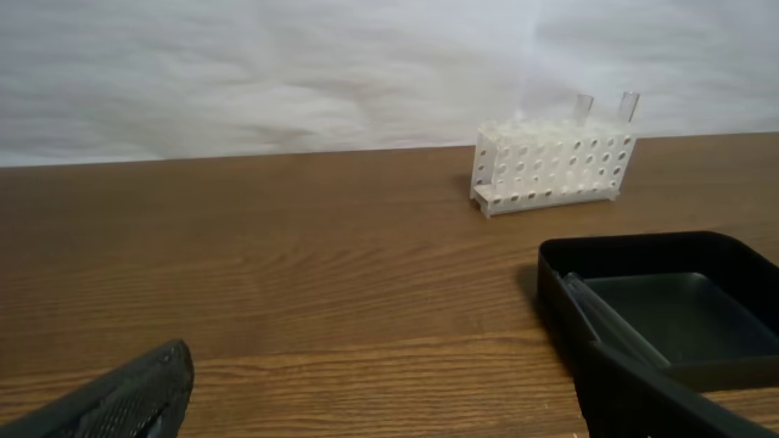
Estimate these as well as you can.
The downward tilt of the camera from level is 33°.
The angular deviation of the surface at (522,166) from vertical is 0°.
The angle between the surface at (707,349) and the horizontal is 1°.
